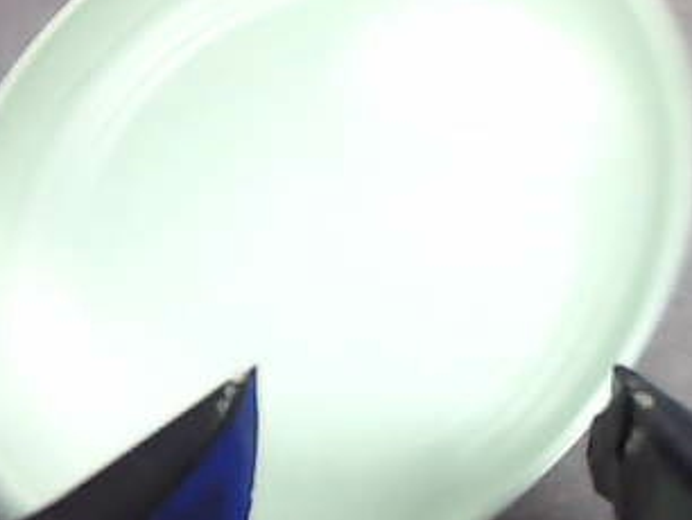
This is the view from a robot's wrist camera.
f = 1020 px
Question: The spot at pixel (329, 48) to the spot at pixel (105, 324), how far, in centimetres?
Answer: roughly 9.7 centimetres

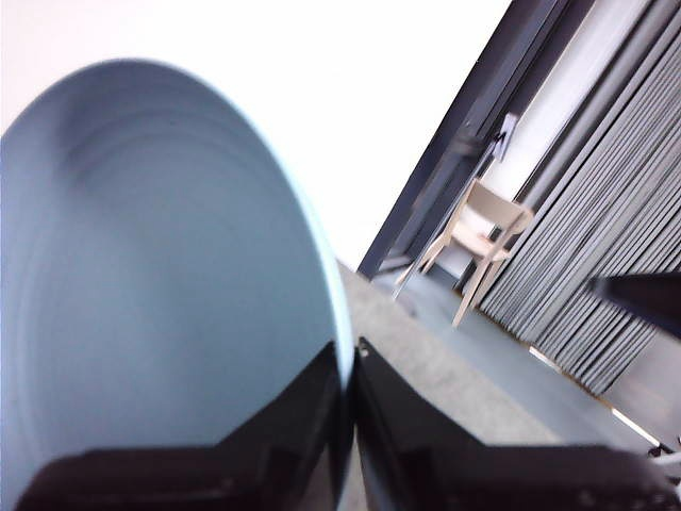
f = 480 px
Question: The spot at pixel (286, 53) to the spot at pixel (416, 125), how far, in centimetres?
Answer: roughly 59.1 centimetres

